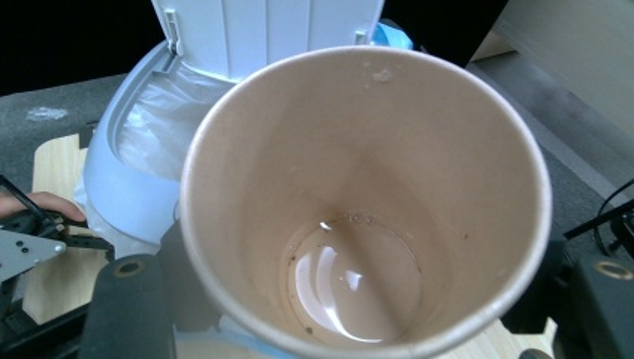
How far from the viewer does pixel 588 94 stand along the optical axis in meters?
1.295

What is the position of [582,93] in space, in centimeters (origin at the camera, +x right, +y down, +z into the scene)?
(108.6, -34.9, 131.6)

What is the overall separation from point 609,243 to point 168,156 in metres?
1.506

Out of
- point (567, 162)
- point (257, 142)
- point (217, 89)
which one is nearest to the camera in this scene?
point (257, 142)

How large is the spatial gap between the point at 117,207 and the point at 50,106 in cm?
167.4

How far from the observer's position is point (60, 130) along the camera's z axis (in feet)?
4.442

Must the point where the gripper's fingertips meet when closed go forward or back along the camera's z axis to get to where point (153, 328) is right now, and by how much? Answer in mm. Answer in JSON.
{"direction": "back", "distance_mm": 62}

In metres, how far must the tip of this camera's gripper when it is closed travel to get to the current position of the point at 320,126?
0.027

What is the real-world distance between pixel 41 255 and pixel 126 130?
17.4 cm

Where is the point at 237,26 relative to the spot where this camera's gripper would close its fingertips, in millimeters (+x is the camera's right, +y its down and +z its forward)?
(-70, -125, 138)

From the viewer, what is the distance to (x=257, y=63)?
26.8 cm

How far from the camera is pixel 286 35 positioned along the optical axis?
0.252 meters

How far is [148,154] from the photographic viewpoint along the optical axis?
24.6 cm

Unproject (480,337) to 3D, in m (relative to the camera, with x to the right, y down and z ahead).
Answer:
(0.193, 0.186, 0.379)

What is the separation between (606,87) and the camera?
4.045 ft

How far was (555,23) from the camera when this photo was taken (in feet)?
4.294

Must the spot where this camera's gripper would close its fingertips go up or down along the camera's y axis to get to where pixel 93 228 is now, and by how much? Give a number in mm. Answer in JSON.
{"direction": "down", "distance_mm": 25}

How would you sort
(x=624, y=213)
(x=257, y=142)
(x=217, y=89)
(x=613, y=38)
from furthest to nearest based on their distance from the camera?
(x=613, y=38) > (x=624, y=213) > (x=217, y=89) > (x=257, y=142)

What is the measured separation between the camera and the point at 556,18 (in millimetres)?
1297

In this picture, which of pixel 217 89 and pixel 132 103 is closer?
pixel 132 103

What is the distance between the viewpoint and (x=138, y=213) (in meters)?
0.174

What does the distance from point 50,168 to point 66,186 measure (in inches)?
1.88

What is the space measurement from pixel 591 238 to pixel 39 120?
226.5cm

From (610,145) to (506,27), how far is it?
29.02 inches

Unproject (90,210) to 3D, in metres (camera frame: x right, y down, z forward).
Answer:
(-0.139, 0.019, 0.199)

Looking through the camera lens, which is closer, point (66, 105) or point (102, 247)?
point (102, 247)

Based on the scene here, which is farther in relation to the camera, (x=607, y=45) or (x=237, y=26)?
(x=607, y=45)
